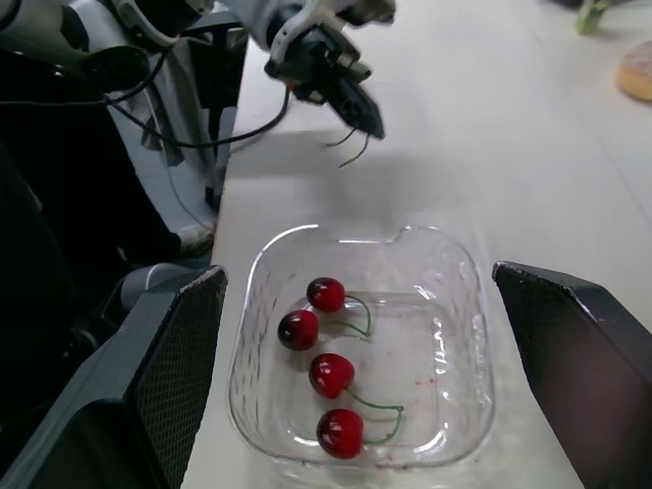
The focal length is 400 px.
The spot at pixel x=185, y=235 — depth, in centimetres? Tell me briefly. 115.5 centimeters.
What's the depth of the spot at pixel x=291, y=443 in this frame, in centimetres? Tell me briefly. 26.7 centimeters from the camera.
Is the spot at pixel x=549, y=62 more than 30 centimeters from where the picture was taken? yes
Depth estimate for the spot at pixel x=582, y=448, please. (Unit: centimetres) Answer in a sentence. I'd say 6.9 centimeters.
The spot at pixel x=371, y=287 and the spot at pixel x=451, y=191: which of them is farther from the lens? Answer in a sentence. It would be the spot at pixel x=451, y=191.
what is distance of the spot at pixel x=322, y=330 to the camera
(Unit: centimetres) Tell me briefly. Depth: 31.4 centimeters.
